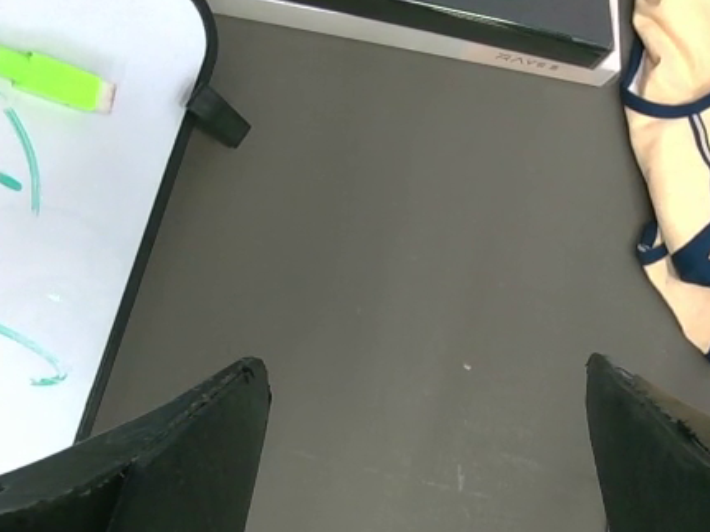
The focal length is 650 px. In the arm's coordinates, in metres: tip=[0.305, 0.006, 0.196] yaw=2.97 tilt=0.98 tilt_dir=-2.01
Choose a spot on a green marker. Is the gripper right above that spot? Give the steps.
Green marker: at (50, 74)
Where the gripper would land: (294, 347)
Offset right in the picture ≈ -0.097 m
Offset up in the picture ≈ 0.097 m
Picture right, in the arm's axes = (cos(yaw), sin(yaw)) = (cos(2.97), sin(2.97)) = (-0.985, 0.171)
Picture up, in the arm's axes = (-sin(yaw), cos(yaw)) = (-0.171, -0.985)
Move = offset right * picture right + offset up * picture up = -0.097 * (-0.985, 0.171) + 0.097 * (-0.171, -0.985) = (0.079, -0.112) m
New position = tip + move = (0.305, 0.006) + (0.079, -0.112) = (0.384, -0.106) m
Length of the move = sqrt(0.079^2 + (-0.112)^2) = 0.137 m
Lined up (within 0.02 m)? 0.137 >= 0.02, so no
